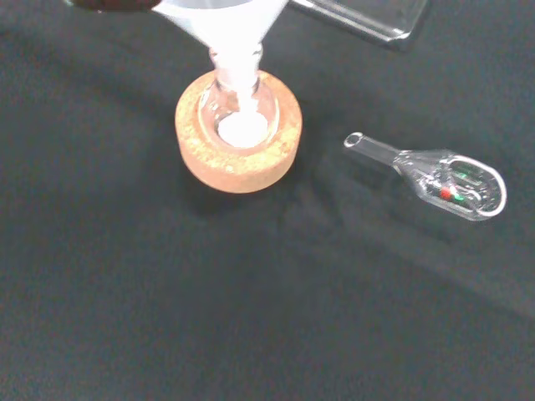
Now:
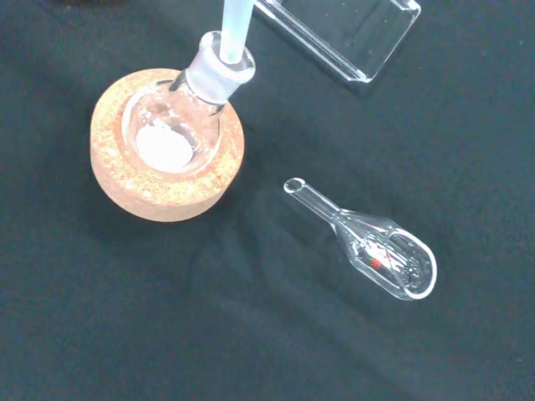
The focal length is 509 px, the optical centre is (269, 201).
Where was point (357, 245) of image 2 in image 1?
[424, 181]
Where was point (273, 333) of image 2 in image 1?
[360, 268]
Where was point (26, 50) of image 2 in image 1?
[115, 81]
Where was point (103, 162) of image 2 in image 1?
[190, 150]
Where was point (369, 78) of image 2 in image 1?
[406, 34]
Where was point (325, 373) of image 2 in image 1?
[415, 296]
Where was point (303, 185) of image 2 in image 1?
[360, 138]
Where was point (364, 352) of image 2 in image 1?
[448, 273]
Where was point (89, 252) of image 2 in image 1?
[194, 226]
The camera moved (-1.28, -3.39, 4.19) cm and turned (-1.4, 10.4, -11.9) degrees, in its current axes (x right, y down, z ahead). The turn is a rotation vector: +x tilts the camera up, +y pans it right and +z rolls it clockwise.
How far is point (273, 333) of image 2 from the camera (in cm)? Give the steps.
Same point in image 1: (360, 268)
Lens distortion: small
With the camera's turn undone = (360, 268) rotated by (1.4, -10.4, 11.9) degrees = (253, 262)
Disparity in y = 262 − 333 = -71 px
Pixels from centre = 262 − 201 = 61 px
Depth = (focal length × move down − pixels from centre × move ahead) ÷ disparity = (509 × (-3.39) − 61 × 4.19) ÷ (-71) = (-1725.51 − 255.59) ÷ (-71) = -1981.1 ÷ (-71) = 27.9 cm
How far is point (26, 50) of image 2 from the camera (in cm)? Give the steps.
Same point in image 1: (115, 81)
Lens distortion: small
With the camera's turn undone = (115, 81) rotated by (1.4, -10.4, 11.9) degrees = (39, 17)
Disparity in y = 17 − 50 = -33 px
Pixels from centre = 17 − 201 = -184 px
Depth = (focal length × move down − pixels from centre × move ahead) ÷ disparity = (509 × (-3.39) − (-184) × 4.19) ÷ (-33) = (-1725.51 − (-770.96)) ÷ (-33) = -954.55 ÷ (-33) = 28.9 cm
